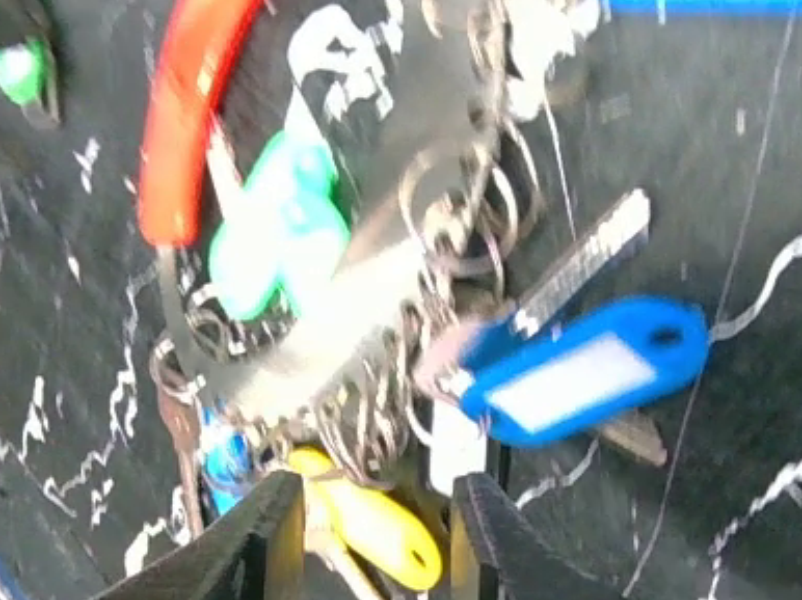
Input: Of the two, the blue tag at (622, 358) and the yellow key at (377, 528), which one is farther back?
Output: The yellow key
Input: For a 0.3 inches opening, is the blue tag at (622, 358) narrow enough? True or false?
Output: False
